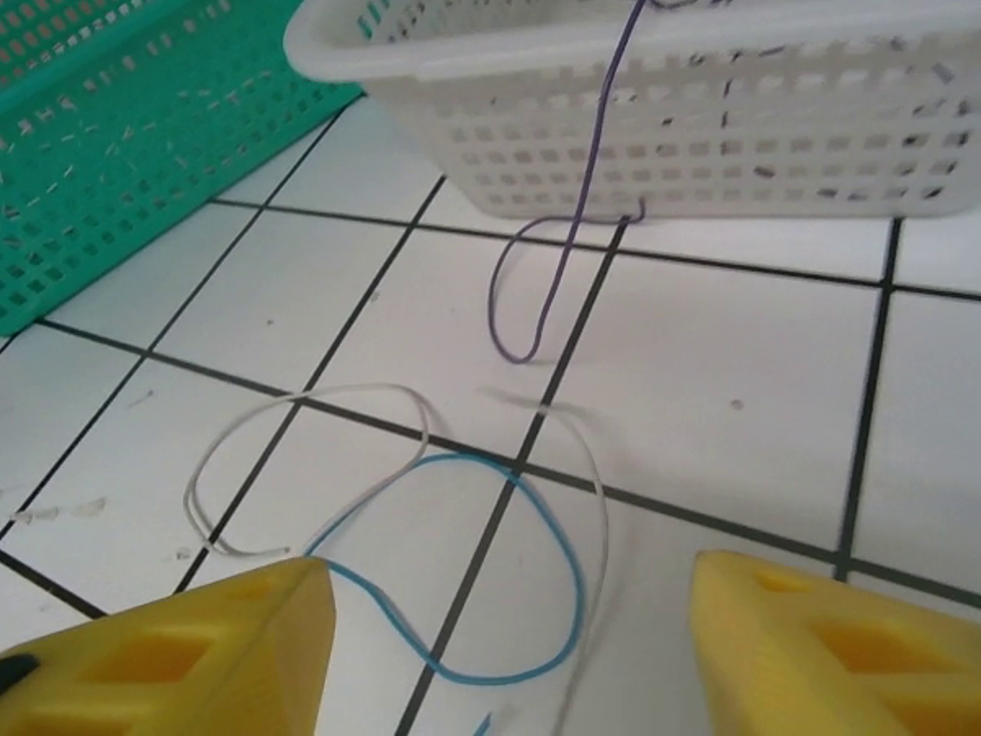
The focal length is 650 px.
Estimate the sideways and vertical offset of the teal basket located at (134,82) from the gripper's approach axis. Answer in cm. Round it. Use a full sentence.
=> The alignment correction needed for the teal basket located at (134,82) in the gripper's frame is 17 cm to the left and 5 cm up.
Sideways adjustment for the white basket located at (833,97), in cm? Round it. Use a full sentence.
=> The lateral move that lines the hand up with the white basket located at (833,97) is 9 cm to the right.
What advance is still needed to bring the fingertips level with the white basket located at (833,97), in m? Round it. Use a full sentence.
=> The forward distance from the fingertips along the gripper's pointing direction to the white basket located at (833,97) is 0.12 m.
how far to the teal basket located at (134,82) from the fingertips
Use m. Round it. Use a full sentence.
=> Distance from the claw tips to the teal basket located at (134,82) is estimated at 0.31 m.
